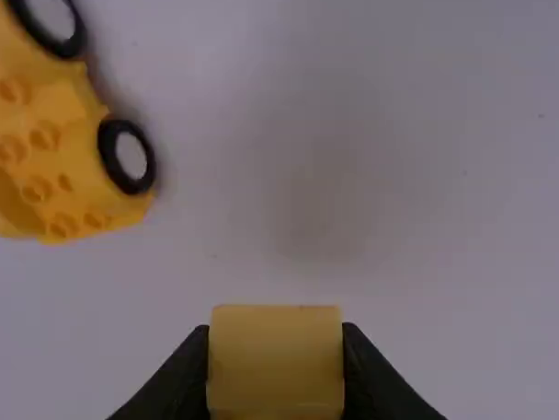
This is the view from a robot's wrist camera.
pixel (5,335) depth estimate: 207 mm
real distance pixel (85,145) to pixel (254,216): 69 mm
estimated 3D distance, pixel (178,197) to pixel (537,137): 139 mm
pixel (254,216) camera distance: 155 mm
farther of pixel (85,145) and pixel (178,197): pixel (178,197)
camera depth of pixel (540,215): 146 mm
